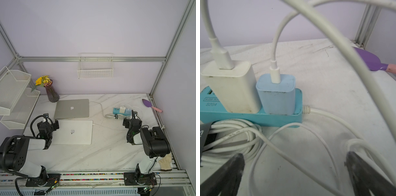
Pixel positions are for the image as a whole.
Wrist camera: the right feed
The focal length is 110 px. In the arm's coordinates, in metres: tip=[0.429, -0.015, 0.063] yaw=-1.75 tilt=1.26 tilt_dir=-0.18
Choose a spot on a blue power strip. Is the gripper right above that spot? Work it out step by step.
Blue power strip: pixel (247, 116)
Where the gripper would land: (295, 173)
Offset right in the picture ≈ -0.066 m
Offset up in the picture ≈ 0.057 m
Picture right, in the arm's axes = (cos(yaw), sin(yaw)) = (cos(-1.75), sin(-1.75)) = (-0.178, -0.984)
Picture up, in the arm's axes = (-sin(yaw), cos(yaw)) = (0.984, -0.178)
Move = offset right × picture right + offset up × picture up = -0.066 × (-0.178, -0.984) + 0.057 × (0.984, -0.178) = (0.068, 0.055) m
Goal = tip + move = (0.429, -0.015) + (0.068, 0.055) = (0.497, 0.040) m
Length of the move = √(0.068² + 0.055²) = 0.087 m
Lined up (within 0.02 m)? 0.087 ≥ 0.02, so no
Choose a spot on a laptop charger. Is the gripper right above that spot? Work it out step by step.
Laptop charger: pixel (230, 88)
Where the gripper would land: (295, 173)
Offset right in the picture ≈ -0.071 m
Offset up in the picture ≈ 0.058 m
Picture right, in the arm's axes = (cos(yaw), sin(yaw)) = (cos(-1.75), sin(-1.75)) = (-0.178, -0.984)
Picture up, in the arm's axes = (-sin(yaw), cos(yaw)) = (0.984, -0.178)
Move = offset right × picture right + offset up × picture up = -0.071 × (-0.178, -0.984) + 0.058 × (0.984, -0.178) = (0.070, 0.060) m
Goal = tip + move = (0.429, -0.015) + (0.070, 0.060) = (0.499, 0.045) m
Length of the move = √(0.070² + 0.060²) = 0.092 m
Lined up (within 0.02 m)? 0.092 ≥ 0.02, so no
